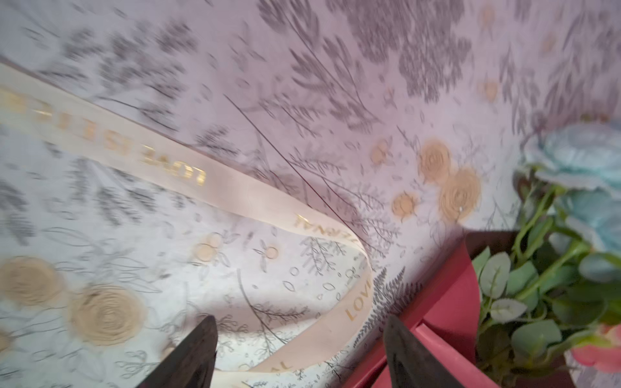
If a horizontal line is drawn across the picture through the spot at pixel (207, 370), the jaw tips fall above it.
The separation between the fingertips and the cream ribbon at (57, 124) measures 146 mm.
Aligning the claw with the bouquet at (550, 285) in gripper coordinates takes 224 mm right and 59 mm down.
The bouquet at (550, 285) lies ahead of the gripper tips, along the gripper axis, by 78 mm.
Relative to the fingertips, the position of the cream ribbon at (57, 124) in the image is higher.
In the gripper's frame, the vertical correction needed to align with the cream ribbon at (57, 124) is 73 mm up.
